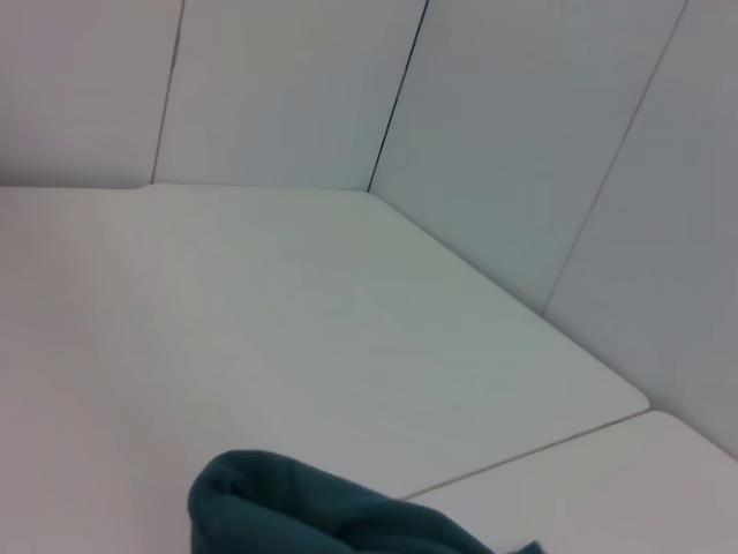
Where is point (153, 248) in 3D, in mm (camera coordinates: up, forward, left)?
(37, 800, 236)

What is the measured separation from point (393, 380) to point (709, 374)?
0.38 metres

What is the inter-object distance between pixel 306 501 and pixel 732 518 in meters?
0.45

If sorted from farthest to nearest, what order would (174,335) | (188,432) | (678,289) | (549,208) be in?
(549,208), (678,289), (174,335), (188,432)

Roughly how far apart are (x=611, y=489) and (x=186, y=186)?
661 millimetres

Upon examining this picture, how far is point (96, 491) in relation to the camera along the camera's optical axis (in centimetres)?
48.3

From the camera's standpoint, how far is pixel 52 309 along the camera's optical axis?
645 millimetres

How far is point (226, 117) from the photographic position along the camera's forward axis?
0.97m

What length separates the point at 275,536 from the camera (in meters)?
0.43

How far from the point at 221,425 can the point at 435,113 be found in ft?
2.21

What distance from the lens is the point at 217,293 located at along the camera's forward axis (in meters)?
0.76

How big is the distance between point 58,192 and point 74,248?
0.450ft

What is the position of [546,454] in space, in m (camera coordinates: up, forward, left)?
(-0.167, 0.684, -0.179)

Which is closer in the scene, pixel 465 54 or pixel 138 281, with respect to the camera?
pixel 138 281

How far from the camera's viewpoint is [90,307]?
666 mm

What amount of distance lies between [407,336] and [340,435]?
0.710 ft

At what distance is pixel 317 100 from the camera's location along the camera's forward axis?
1047 mm

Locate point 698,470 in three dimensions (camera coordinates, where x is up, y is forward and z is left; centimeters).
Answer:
(-19.8, 74.5, -35.3)

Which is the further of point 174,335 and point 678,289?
point 678,289

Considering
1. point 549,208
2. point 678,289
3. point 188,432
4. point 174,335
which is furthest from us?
point 549,208

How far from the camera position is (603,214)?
0.90 meters

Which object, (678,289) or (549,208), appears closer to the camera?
(678,289)

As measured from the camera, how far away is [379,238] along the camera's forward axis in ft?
3.39
